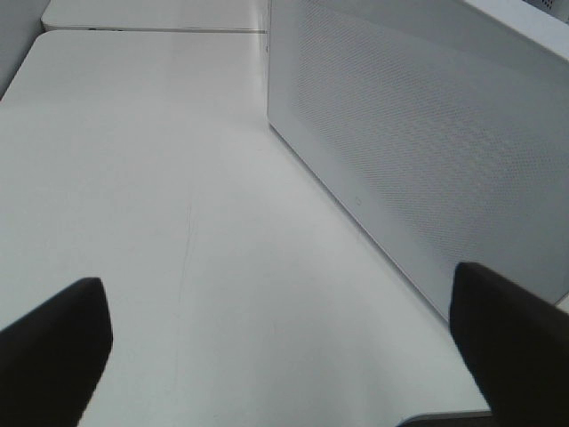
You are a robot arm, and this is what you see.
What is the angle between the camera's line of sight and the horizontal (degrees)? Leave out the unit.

52

